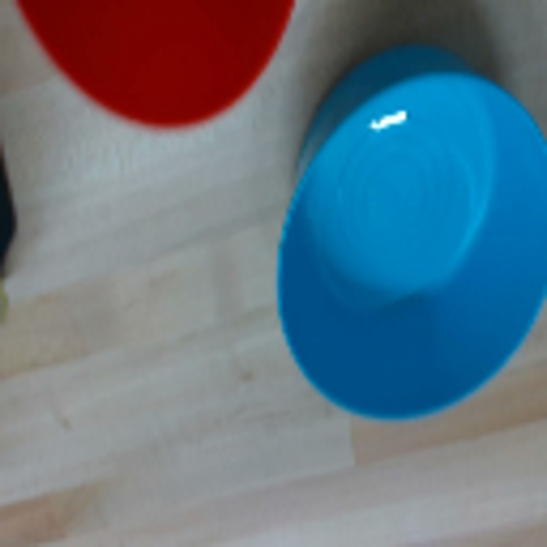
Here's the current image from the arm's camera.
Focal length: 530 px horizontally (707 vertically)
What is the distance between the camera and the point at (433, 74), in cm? 17.1 cm or so.
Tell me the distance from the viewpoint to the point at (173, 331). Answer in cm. Its depth is about 26.9 cm.
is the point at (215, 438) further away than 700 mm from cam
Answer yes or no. no
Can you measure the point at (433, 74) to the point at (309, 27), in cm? Estimated: 5.4 cm.
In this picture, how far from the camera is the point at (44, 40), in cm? I'd estimate 14.0 cm.
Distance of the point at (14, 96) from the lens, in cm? It's roughly 21.2 cm from the lens.
